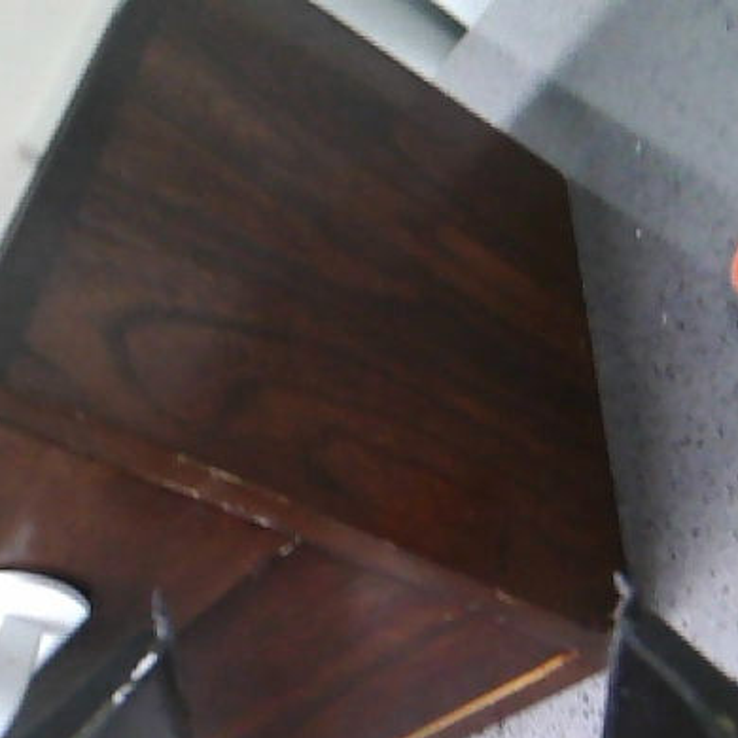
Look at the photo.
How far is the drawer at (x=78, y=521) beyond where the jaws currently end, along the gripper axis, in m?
0.103
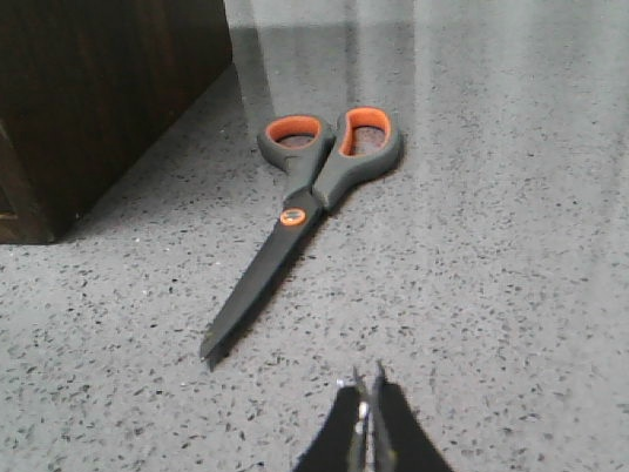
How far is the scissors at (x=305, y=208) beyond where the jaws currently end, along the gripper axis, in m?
0.161
